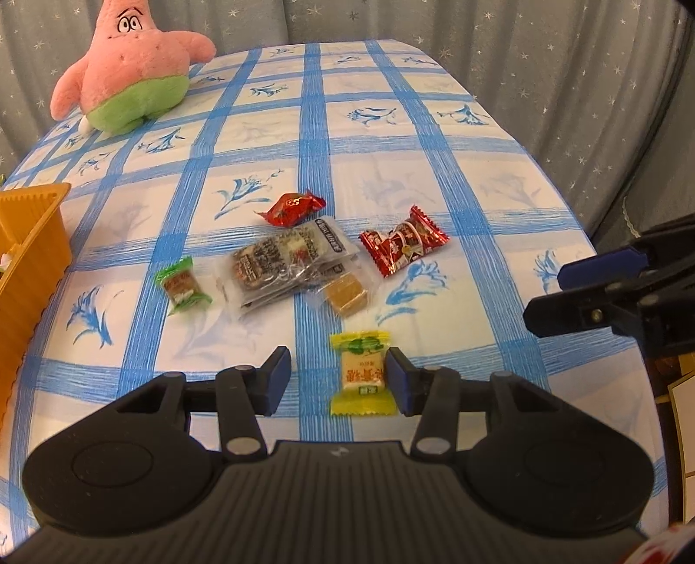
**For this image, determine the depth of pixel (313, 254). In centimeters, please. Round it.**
19 centimeters, roughly.

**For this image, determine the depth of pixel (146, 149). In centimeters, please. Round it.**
32 centimeters, roughly.

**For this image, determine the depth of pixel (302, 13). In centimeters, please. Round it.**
55 centimeters, roughly.

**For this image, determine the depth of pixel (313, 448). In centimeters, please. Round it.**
6 centimeters, roughly.

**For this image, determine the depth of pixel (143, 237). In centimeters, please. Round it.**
24 centimeters, roughly.

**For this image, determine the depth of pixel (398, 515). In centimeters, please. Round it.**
4 centimeters, roughly.

